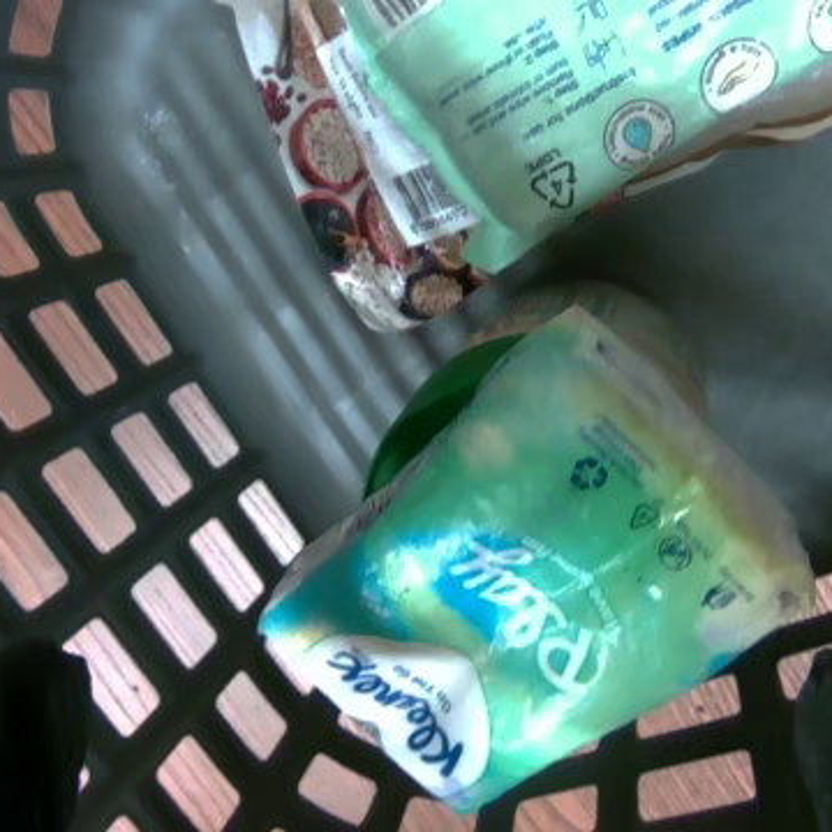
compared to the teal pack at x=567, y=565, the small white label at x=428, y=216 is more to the left in this shot.
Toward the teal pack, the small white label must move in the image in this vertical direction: down.
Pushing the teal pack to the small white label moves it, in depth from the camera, farther
